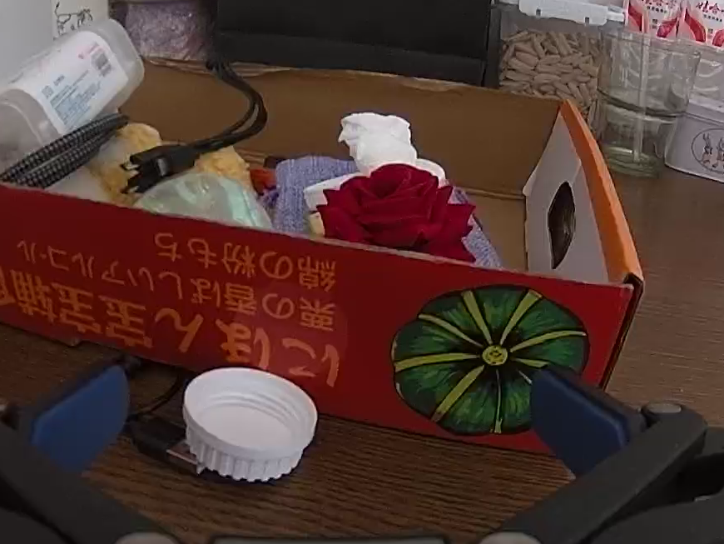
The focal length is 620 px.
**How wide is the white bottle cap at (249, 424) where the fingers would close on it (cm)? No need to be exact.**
Maybe 4 centimeters.

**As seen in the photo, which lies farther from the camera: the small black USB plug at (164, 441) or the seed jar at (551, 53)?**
The seed jar, by depth.

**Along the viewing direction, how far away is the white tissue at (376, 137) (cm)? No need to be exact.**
Roughly 27 centimeters from the viewpoint.

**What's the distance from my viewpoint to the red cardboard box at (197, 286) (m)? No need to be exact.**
About 0.19 meters.

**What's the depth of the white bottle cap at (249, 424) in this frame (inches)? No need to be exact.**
I'd say 7 inches.

